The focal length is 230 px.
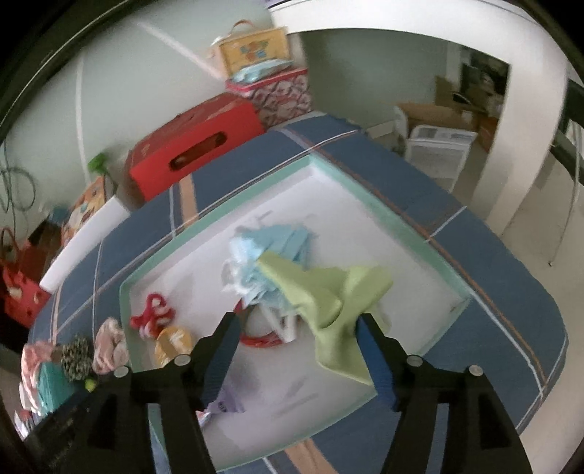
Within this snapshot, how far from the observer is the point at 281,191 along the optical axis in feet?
0.880

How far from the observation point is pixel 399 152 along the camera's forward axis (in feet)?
1.713

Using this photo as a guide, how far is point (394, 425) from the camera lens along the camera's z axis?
12.9 centimetres

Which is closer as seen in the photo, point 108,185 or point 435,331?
point 435,331

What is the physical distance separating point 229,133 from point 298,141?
219mm

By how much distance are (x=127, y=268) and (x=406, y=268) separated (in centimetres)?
37.5

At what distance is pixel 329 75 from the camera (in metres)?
0.666

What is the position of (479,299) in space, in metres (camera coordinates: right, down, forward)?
(0.176, 0.040, 0.159)

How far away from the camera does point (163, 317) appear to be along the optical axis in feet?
0.663

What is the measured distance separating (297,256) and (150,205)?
1.096 feet

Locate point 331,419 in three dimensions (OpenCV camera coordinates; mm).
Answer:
(29, 127, 141)

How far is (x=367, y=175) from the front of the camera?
0.263 meters

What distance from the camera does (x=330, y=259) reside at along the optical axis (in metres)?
0.213

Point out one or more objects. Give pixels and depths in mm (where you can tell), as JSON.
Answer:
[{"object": "green cloth", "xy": [329, 303]}, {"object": "tray", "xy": [412, 233], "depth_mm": 178}]

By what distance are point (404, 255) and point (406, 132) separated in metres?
0.420

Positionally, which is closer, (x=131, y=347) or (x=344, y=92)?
(x=131, y=347)

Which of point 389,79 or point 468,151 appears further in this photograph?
point 389,79

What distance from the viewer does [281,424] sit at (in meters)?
0.147
